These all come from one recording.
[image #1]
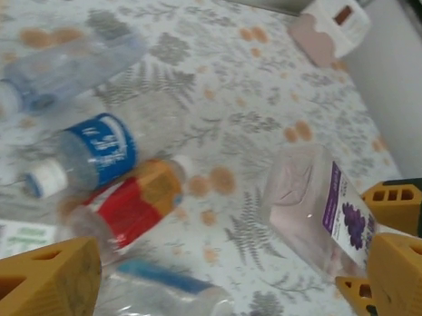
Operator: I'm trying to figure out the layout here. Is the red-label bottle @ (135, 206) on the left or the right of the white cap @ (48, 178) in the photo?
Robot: right
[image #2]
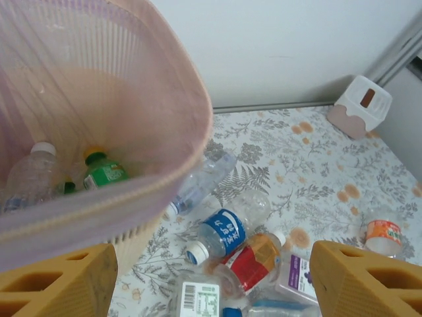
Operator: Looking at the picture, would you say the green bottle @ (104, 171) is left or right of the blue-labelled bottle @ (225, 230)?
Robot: left
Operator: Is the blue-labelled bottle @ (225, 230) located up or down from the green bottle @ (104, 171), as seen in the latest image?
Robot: down
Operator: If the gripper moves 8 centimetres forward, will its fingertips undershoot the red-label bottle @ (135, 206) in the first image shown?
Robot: yes
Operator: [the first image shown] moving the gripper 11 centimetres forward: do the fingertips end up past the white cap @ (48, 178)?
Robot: no
